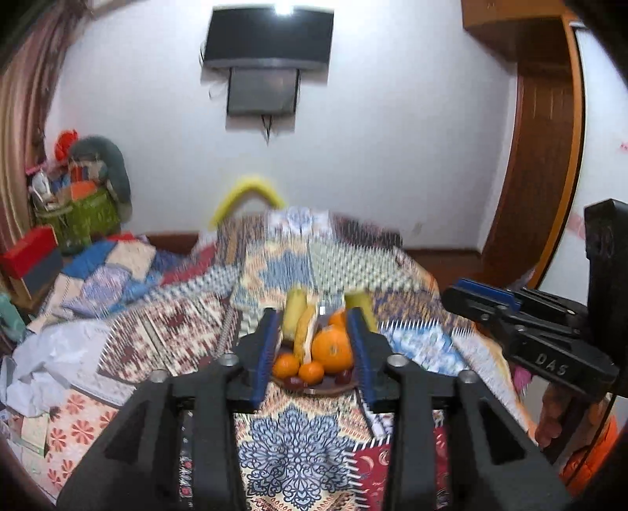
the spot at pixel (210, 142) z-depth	124.2 centimetres
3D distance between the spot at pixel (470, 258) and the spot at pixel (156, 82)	291.7 centimetres
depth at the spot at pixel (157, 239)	85.1 centimetres
